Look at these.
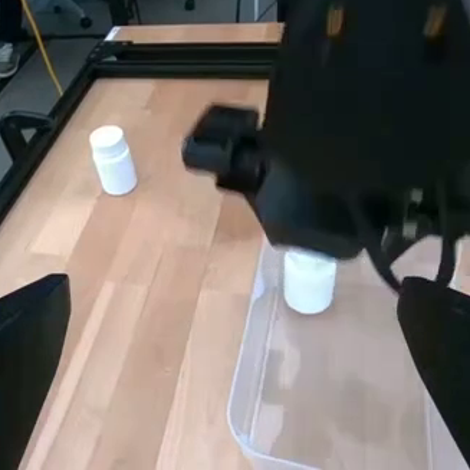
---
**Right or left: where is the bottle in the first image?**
left

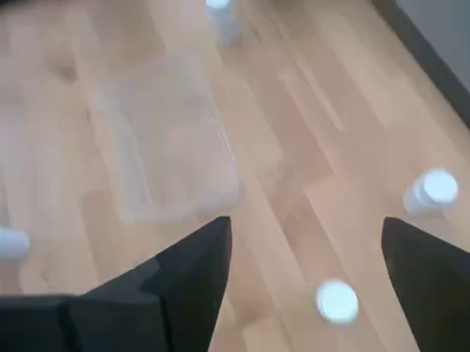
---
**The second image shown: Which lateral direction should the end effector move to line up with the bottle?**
right

